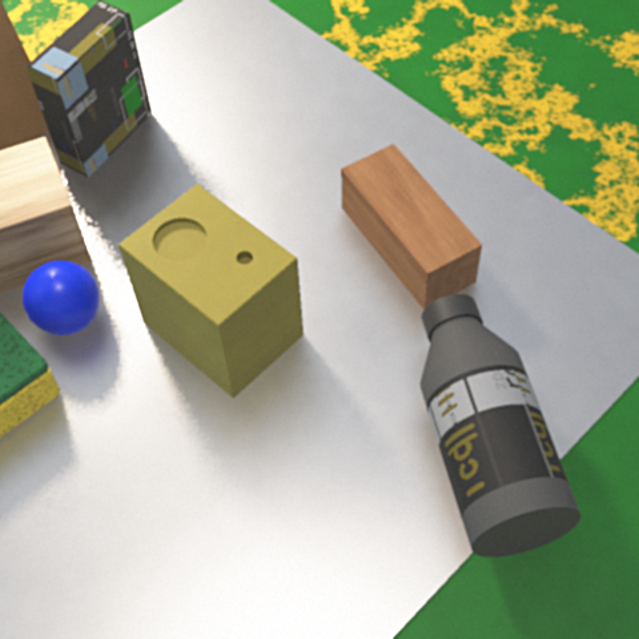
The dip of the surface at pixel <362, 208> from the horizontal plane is 89°.
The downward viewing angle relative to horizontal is 57°.
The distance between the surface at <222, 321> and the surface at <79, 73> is 186 mm.
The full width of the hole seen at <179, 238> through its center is 27 mm.
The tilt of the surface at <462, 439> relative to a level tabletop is 46°.
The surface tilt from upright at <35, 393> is 1°.
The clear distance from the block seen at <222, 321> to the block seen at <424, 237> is 65 mm.
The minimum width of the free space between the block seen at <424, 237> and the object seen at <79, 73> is 142 mm.
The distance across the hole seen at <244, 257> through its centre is 8 mm.
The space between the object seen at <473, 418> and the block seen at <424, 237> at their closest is 20 mm.
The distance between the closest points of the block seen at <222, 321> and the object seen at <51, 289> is 20 mm.
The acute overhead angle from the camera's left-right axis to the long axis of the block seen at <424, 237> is 59°.
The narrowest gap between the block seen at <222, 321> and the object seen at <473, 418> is 63 mm.
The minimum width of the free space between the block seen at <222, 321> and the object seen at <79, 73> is 102 mm.
